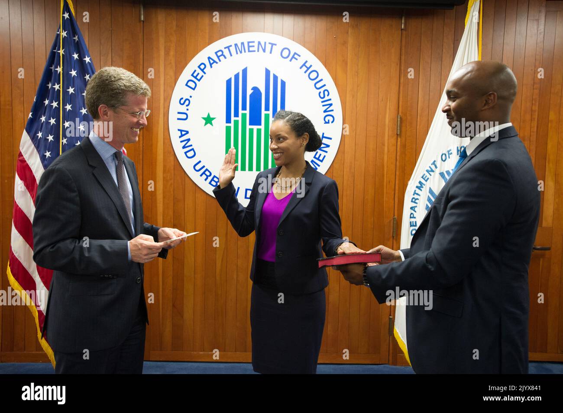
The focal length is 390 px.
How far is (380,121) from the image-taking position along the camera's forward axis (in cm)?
338

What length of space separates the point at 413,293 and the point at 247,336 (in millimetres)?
2192

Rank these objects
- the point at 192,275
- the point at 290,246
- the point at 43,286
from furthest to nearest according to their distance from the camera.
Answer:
the point at 192,275, the point at 43,286, the point at 290,246

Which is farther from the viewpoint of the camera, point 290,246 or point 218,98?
point 218,98

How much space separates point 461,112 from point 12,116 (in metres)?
3.46

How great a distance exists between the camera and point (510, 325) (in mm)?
1419

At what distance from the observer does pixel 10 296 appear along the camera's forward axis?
334cm

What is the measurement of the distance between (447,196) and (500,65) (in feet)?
1.79

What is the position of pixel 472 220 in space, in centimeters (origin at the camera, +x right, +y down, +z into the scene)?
(67, 5, 138)

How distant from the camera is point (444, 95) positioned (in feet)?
10.4

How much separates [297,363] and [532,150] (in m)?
2.79

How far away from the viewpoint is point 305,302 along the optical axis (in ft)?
7.11

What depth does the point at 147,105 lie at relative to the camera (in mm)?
3326

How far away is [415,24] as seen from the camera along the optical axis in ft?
10.8

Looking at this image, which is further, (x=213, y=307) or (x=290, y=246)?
(x=213, y=307)

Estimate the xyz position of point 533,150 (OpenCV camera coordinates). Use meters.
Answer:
(2.19, -0.49, 3.40)

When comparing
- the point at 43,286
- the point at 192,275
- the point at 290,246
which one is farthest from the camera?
the point at 192,275

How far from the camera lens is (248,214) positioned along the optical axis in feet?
8.35

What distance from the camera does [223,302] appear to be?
11.3 feet

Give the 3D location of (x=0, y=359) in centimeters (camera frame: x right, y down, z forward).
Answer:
(-242, 131, 336)

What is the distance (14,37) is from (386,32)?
310 cm

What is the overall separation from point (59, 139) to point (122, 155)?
52.8 inches

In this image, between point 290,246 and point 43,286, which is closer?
point 290,246
